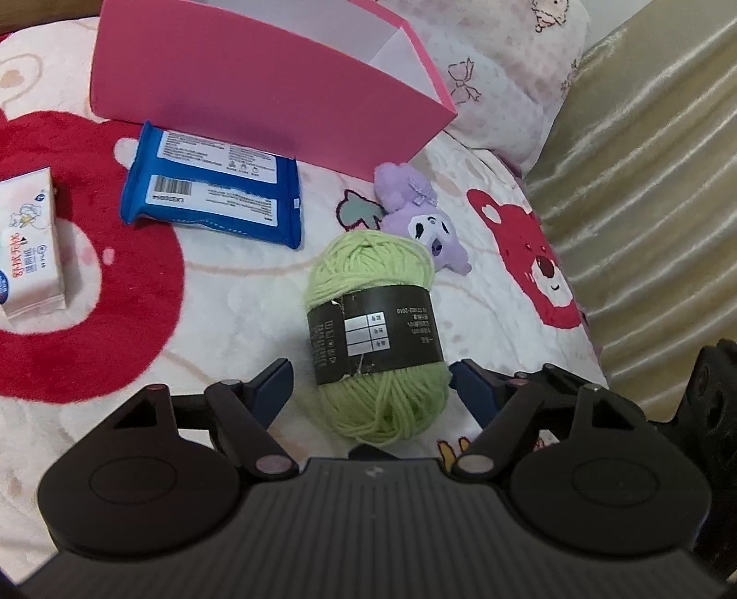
Question: Distance of the beige pleated headboard at (x=645, y=184) from the lens (millimetres)? No need to be exact.
Answer: 578 mm

Question: Tell me whether the green yarn ball at (x=376, y=332) is closer to the camera than the purple plush at (x=424, y=221).
Answer: yep

Question: Let me know whether the blue wipes pack at (x=212, y=184) is farther from the camera than 300 mm.
Answer: nope

